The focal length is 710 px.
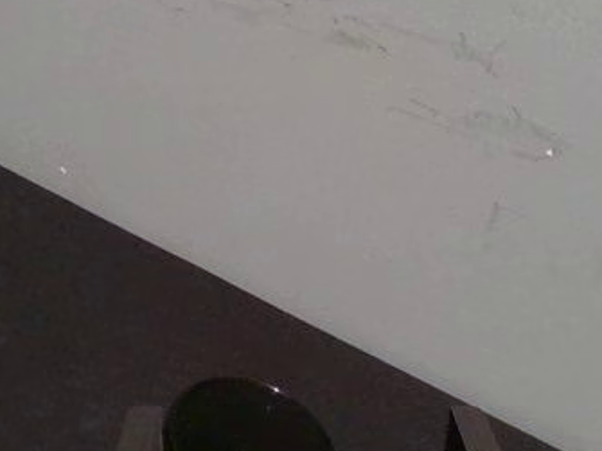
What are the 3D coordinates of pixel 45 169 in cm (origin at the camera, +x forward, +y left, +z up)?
(47.3, 17.3, 3.8)

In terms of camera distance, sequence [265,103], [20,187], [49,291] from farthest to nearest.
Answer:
[20,187]
[265,103]
[49,291]

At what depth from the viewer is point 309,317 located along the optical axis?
18.11 inches

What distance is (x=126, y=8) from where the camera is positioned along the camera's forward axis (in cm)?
42.2

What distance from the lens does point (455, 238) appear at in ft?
1.376

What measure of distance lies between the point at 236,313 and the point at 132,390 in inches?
4.02

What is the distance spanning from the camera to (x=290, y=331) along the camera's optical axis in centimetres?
43.4

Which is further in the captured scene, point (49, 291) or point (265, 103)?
point (265, 103)

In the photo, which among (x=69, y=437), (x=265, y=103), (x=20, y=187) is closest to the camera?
(x=69, y=437)

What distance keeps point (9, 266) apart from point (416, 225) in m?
0.233

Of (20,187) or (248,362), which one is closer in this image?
(248,362)

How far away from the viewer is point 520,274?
41.7 centimetres

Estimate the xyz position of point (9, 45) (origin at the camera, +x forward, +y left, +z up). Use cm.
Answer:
(45.0, 18.9, 11.7)

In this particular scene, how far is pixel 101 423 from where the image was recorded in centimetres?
31.5

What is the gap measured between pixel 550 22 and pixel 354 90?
0.109 metres

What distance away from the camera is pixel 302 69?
40.8cm

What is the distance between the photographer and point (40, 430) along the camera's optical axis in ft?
0.981

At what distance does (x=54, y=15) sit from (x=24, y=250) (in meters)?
0.150

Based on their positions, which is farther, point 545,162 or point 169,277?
point 169,277

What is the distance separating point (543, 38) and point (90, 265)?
0.282 meters

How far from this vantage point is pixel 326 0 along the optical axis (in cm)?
39.2

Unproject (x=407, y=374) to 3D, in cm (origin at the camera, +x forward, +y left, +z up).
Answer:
(44.5, -6.6, -9.3)

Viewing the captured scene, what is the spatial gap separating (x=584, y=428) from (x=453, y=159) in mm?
188
